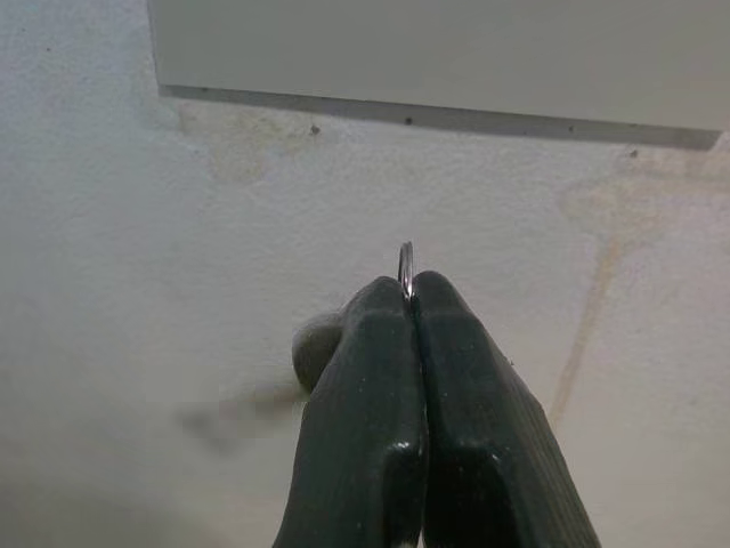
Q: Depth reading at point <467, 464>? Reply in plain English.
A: 2.2 in or so.
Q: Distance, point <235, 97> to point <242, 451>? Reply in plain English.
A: 12.3 in
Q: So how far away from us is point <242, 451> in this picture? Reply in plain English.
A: Looks like 16.6 in.
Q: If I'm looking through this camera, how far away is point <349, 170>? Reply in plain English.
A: About 10.5 in from the camera.
